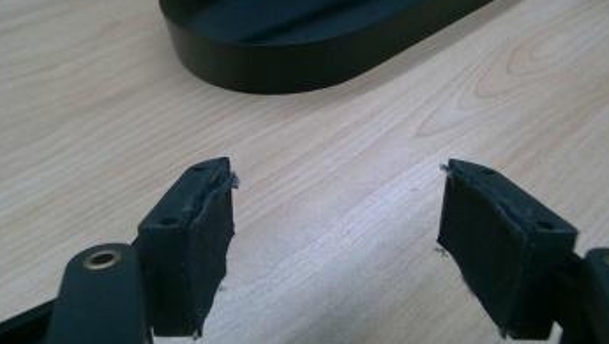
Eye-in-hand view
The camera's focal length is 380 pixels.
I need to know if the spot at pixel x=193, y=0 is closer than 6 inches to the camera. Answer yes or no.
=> No.
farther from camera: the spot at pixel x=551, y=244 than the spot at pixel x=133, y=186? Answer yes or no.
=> No.
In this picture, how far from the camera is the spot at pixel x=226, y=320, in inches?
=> 5.3
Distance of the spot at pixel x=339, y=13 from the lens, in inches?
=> 10.3
